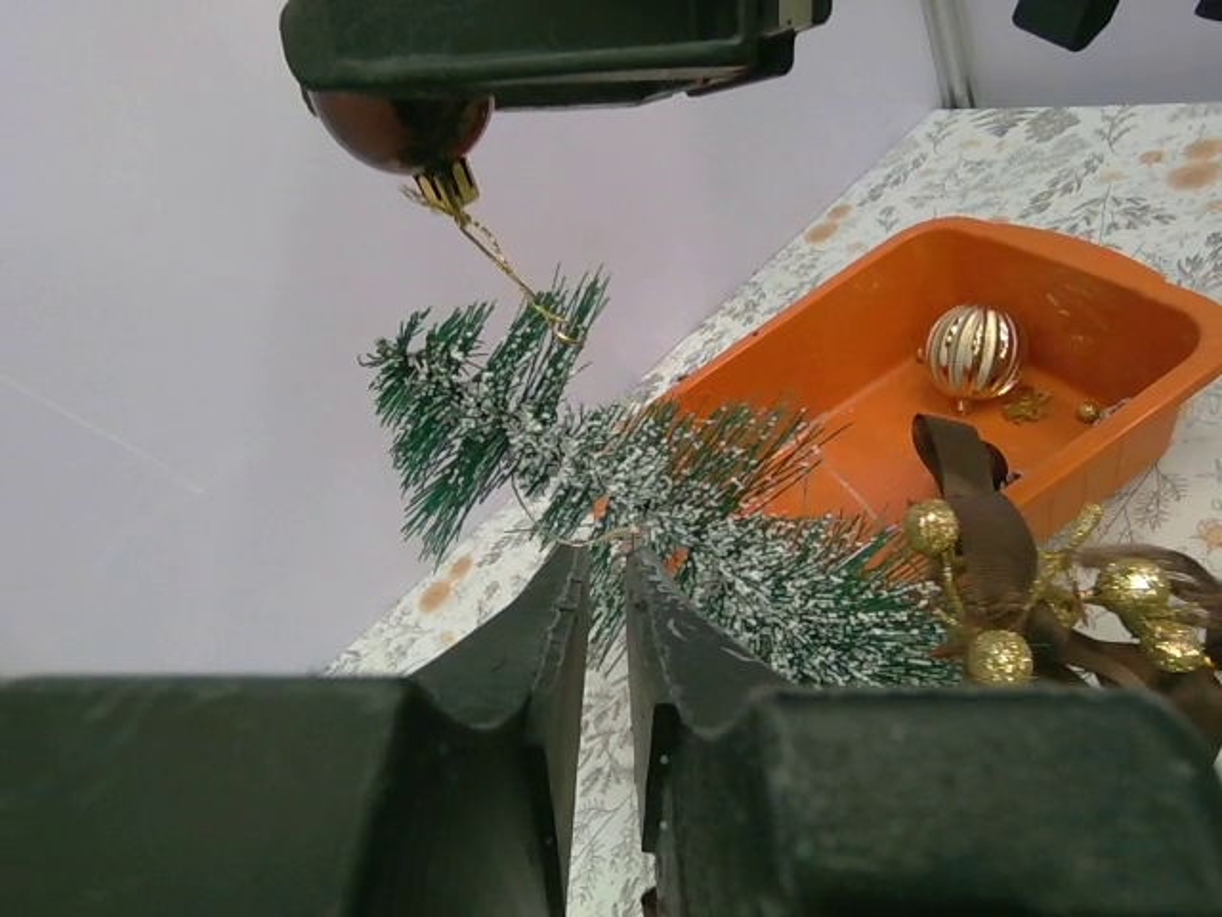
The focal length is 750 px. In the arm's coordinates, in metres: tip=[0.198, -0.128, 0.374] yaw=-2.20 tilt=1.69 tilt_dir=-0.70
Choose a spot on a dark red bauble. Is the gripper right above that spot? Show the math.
Dark red bauble: pixel (396, 134)
Going straight down, the gripper lands: below the picture
Error right in the picture ≈ -0.004 m
Error up in the picture ≈ 0.051 m
Picture right, in the arm's axes = (cos(yaw), sin(yaw)) = (cos(-2.20), sin(-2.20)) = (-0.589, -0.808)
Picture up, in the arm's axes = (-sin(yaw), cos(yaw)) = (0.808, -0.589)
Move = error right × picture right + error up × picture up = -0.004 × (-0.589, -0.808) + 0.051 × (0.808, -0.589) = (0.044, -0.027) m
Target = tip + move = (0.198, -0.128) + (0.044, -0.027) = (0.242, -0.155) m
Distance to move = √(0.044² + (-0.027)²) = 0.052 m
Lined up (within 0.02 m)? 0.052 ≥ 0.02, so no
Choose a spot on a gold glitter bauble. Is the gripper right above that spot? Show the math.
Gold glitter bauble: pixel (1007, 658)
Going straight down, the gripper lands: below the picture
Error right in the picture ≈ 0.065 m
Error up in the picture ≈ -0.010 m (measured in the arm's xy plane; from this camera angle, the point appears above the landing spot)
Picture right, in the arm's axes = (cos(yaw), sin(yaw)) = (cos(-2.20), sin(-2.20)) = (-0.589, -0.808)
Picture up, in the arm's axes = (-sin(yaw), cos(yaw)) = (0.808, -0.589)
Move = error right × picture right + error up × picture up = 0.065 × (-0.589, -0.808) + (-0.010) × (0.808, -0.589) = (-0.046, -0.047) m
Target = tip + move = (0.198, -0.128) + (-0.046, -0.047) = (0.152, -0.175) m
Distance to move = √((-0.046)² + (-0.047)²) = 0.066 m
Lined up (within 0.02 m)? 0.066 ≥ 0.02, so no
